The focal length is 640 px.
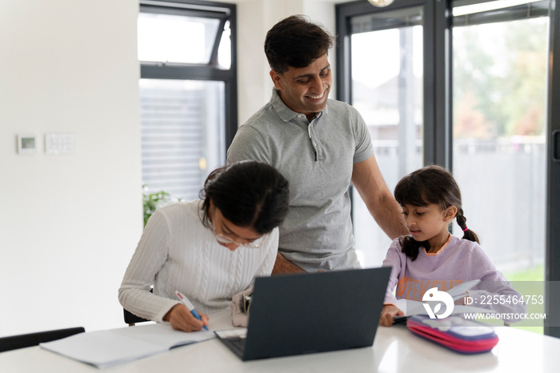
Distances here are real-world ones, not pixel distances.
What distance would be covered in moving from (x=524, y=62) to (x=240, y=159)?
1.86m

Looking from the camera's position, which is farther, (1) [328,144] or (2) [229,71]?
(2) [229,71]

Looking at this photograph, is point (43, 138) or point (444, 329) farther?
point (43, 138)

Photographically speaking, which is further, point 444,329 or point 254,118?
point 254,118

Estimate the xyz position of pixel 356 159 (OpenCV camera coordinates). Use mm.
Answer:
(266, -93, 2219)

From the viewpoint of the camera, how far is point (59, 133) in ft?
10.4

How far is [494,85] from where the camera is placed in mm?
3324

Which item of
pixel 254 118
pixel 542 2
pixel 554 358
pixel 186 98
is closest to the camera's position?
pixel 554 358

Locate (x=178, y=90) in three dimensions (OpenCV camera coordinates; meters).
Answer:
(-0.65, -0.61, 4.05)

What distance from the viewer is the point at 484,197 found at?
136 inches

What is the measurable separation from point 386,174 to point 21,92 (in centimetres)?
214

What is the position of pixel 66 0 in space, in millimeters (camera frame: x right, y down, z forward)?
(-1065, -926, 3172)

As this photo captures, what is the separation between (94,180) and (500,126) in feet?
6.99

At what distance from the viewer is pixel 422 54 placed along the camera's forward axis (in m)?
3.65

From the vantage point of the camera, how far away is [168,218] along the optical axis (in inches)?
66.2

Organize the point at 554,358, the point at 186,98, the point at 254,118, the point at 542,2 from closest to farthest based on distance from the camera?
the point at 554,358
the point at 254,118
the point at 542,2
the point at 186,98

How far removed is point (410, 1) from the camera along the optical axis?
362 centimetres

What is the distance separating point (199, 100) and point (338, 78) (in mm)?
917

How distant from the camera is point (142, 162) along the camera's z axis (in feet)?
12.9

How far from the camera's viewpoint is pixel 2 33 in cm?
299

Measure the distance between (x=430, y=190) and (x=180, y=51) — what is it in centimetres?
250

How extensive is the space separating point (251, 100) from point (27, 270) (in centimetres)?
172

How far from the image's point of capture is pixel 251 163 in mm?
1521
